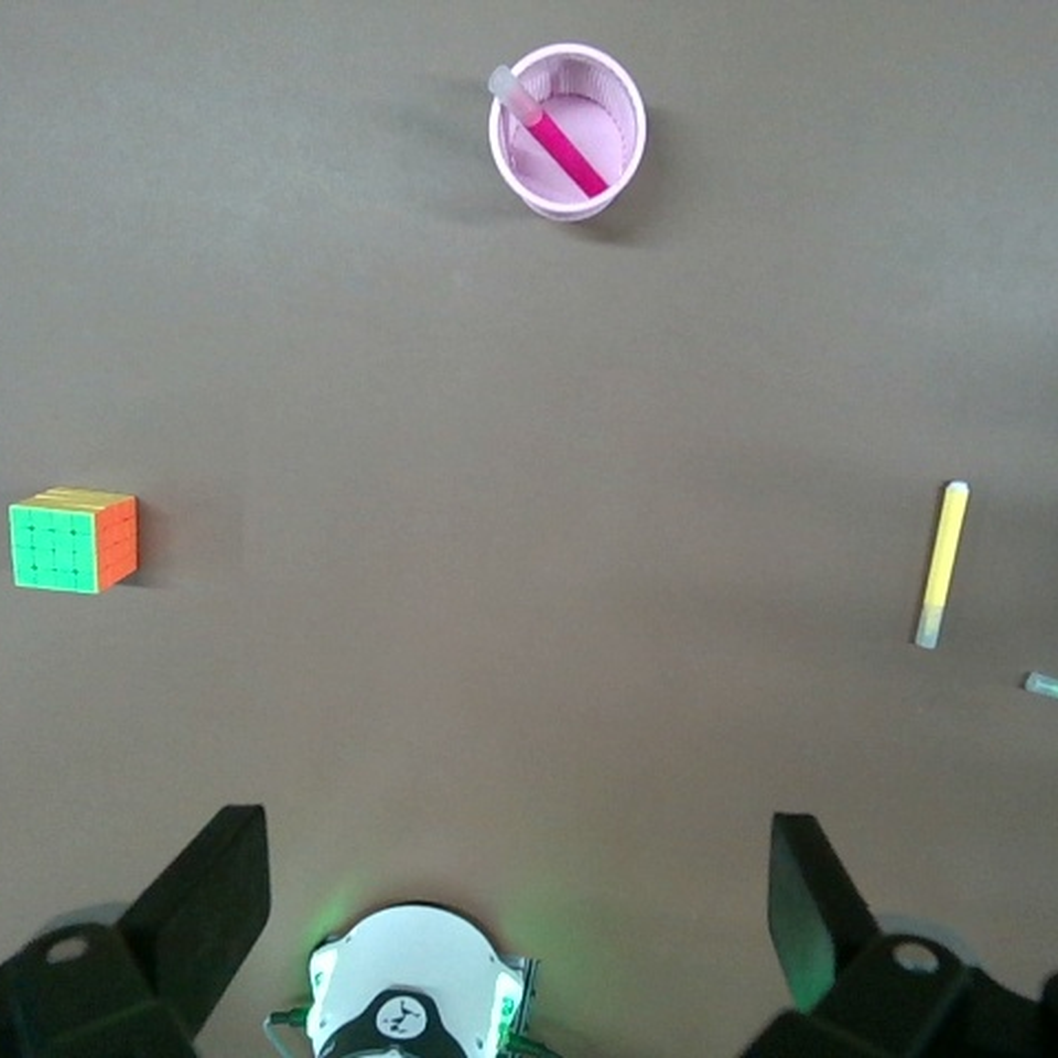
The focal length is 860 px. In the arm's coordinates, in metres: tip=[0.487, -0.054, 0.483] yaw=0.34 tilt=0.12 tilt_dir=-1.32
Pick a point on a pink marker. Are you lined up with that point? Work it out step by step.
Pink marker: at (505, 87)
Where the gripper would land: (566, 489)
Offset right in the picture ~ -0.026 m
Offset up in the picture ~ 0.244 m
Picture right, in the arm's axes = (cos(yaw), sin(yaw)) = (cos(0.34), sin(0.34)) = (0.943, 0.333)
Picture up, in the arm's axes = (-sin(yaw), cos(yaw)) = (-0.333, 0.943)
Move = offset right * picture right + offset up * picture up = -0.026 * (0.943, 0.333) + 0.244 * (-0.333, 0.943) = (-0.106, 0.221) m
Target = tip + move = (0.487, -0.054) + (-0.106, 0.221) = (0.381, 0.167) m
Distance to move = sqrt((-0.106)**2 + 0.221**2) = 0.245 m
Lined up (within 0.02 m)? 0.245 >= 0.02, so no
